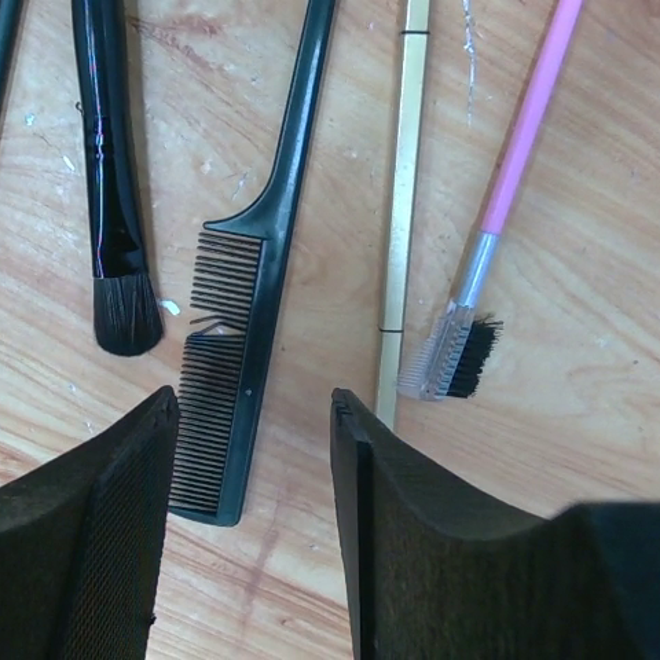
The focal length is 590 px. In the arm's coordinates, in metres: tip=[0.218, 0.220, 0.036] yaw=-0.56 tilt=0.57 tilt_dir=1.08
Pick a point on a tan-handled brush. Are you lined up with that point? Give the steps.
Tan-handled brush: pixel (415, 28)
Going straight down, the gripper lands at: (261, 373)
Gap right in the image ≈ 0.037 m
Gap up in the image ≈ 0.089 m
Image right, in the arm's axes = (cos(yaw), sin(yaw)) = (cos(-0.56), sin(-0.56)) = (0.847, -0.531)
Image up, in the arm's axes = (-sin(yaw), cos(yaw)) = (0.531, 0.847)
Move = gap right × image right + gap up × image up = 0.037 × (0.847, -0.531) + 0.089 × (0.531, 0.847) = (0.079, 0.056) m
New position = tip + move = (0.218, 0.220) + (0.079, 0.056) = (0.297, 0.276) m
Length of the move = √(0.079² + 0.056²) = 0.097 m
Lined up (within 0.02 m)? 0.097 ≥ 0.02, so no
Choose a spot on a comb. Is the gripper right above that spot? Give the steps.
Comb: pixel (242, 257)
Going straight down, the gripper lands at: (261, 373)
Gap right in the image ≈ -0.005 m
Gap up in the image ≈ 0.033 m
Image right, in the arm's axes = (cos(yaw), sin(yaw)) = (cos(-0.56), sin(-0.56)) = (0.847, -0.531)
Image up, in the arm's axes = (-sin(yaw), cos(yaw)) = (0.531, 0.847)
Move = gap right × image right + gap up × image up = -0.005 × (0.847, -0.531) + 0.033 × (0.531, 0.847) = (0.013, 0.031) m
New position = tip + move = (0.218, 0.220) + (0.013, 0.031) = (0.231, 0.251) m
Length of the move = √(0.013² + 0.031²) = 0.034 m
Lined up (within 0.02 m)? 0.034 ≥ 0.02, so no
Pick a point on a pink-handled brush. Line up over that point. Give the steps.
Pink-handled brush: pixel (444, 370)
Going straight down, the gripper lands at: (261, 373)
Gap right in the image ≈ 0.051 m
Gap up in the image ≈ 0.004 m
Image right, in the arm's axes = (cos(yaw), sin(yaw)) = (cos(-0.56), sin(-0.56)) = (0.847, -0.531)
Image up, in the arm's axes = (-sin(yaw), cos(yaw)) = (0.531, 0.847)
Move = gap right × image right + gap up × image up = 0.051 × (0.847, -0.531) + 0.004 × (0.531, 0.847) = (0.045, -0.024) m
New position = tip + move = (0.218, 0.220) + (0.045, -0.024) = (0.263, 0.196) m
Length of the move = √(0.045² + (-0.024)²) = 0.051 m
Lined up to begin with (within 0.02 m)? 0.051 ≥ 0.02, so no
